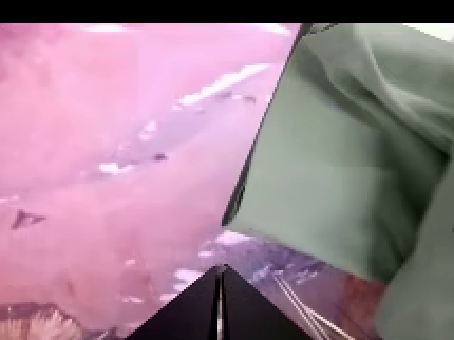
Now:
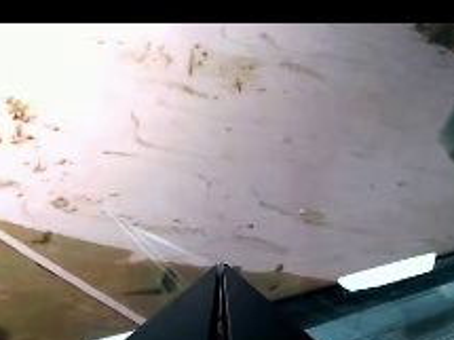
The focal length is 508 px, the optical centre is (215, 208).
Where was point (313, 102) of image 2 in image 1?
out of view
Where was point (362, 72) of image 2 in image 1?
out of view
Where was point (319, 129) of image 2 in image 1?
out of view
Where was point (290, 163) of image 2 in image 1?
out of view
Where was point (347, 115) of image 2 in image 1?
out of view
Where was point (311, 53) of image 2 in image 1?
out of view
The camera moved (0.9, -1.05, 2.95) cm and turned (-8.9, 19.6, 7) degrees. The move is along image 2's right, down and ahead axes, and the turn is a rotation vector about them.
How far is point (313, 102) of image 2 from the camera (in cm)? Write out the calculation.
Same point in image 1: out of view, so can't triangulate
Estimated depth ~ 38.5 cm
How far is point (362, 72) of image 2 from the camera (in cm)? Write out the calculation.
Same point in image 1: out of view, so can't triangulate
Estimated depth ~ 40.2 cm
